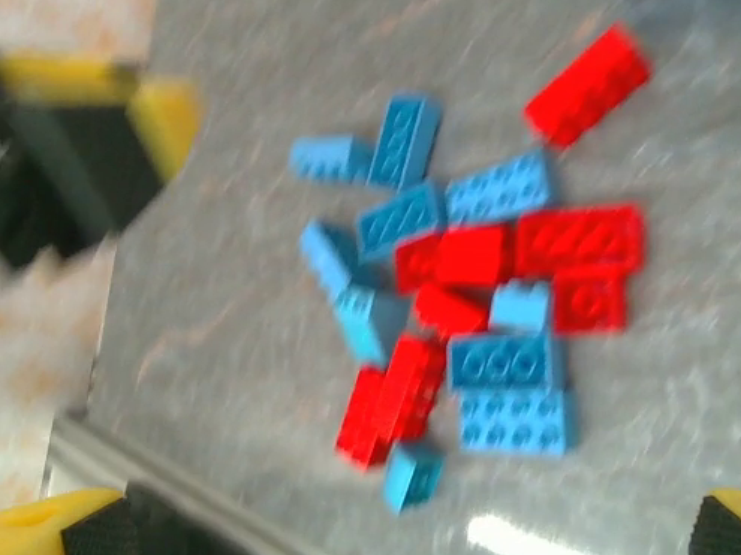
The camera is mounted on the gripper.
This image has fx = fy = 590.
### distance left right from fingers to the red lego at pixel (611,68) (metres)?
Right: 0.102 metres.

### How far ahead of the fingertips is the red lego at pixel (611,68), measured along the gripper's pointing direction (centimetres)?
24.8 centimetres.

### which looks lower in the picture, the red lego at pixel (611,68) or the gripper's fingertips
The gripper's fingertips.

